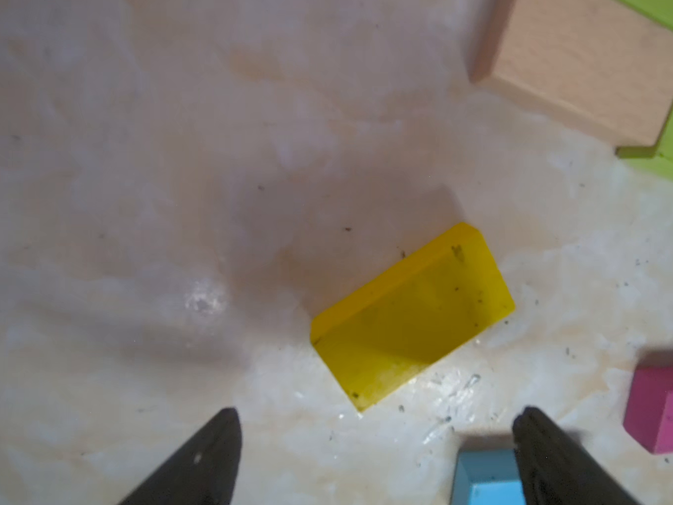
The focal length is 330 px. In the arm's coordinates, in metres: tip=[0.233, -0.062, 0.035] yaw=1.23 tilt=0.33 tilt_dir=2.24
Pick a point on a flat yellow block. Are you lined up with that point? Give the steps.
Flat yellow block: at (410, 315)
Where the gripper would land: (371, 399)
Error right in the picture ≈ 0.013 m
Error up in the picture ≈ 0.026 m
Picture right, in the arm's axes = (cos(yaw), sin(yaw)) = (cos(1.23), sin(1.23)) = (0.334, 0.942)
Picture up, in the arm's axes = (-sin(yaw), cos(yaw)) = (-0.942, 0.334)
Move = error right × picture right + error up × picture up = 0.013 × (0.334, 0.942) + 0.026 × (-0.942, 0.334) = (-0.020, 0.021) m
Target = tip + move = (0.233, -0.062) + (-0.020, 0.021) = (0.213, -0.041) m
Length of the move = √((-0.020)² + 0.021²) = 0.029 m
Lined up (within 0.02 m)? 0.029 ≥ 0.02, so no
